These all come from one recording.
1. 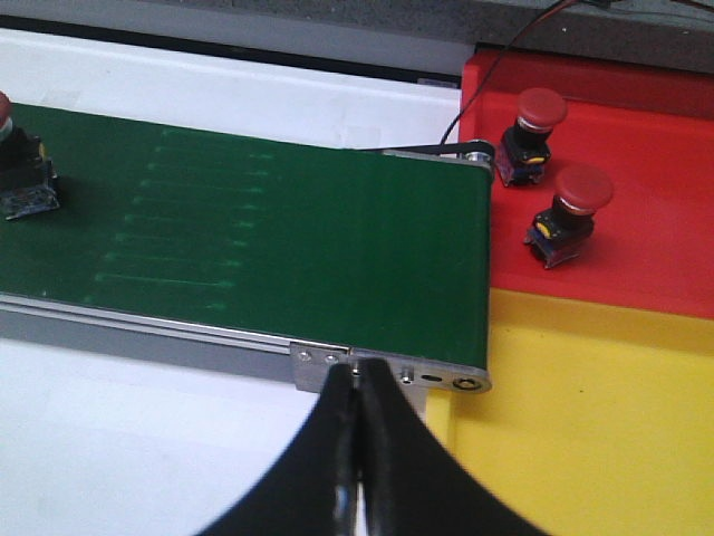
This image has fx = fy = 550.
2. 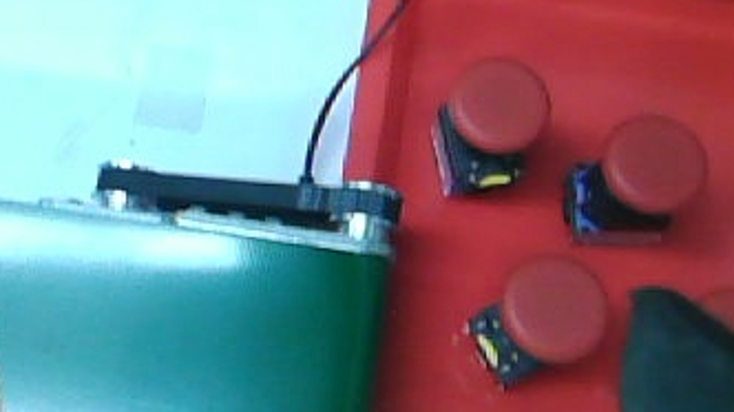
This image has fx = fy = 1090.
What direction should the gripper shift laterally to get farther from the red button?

Left

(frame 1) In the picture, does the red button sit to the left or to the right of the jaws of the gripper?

Right

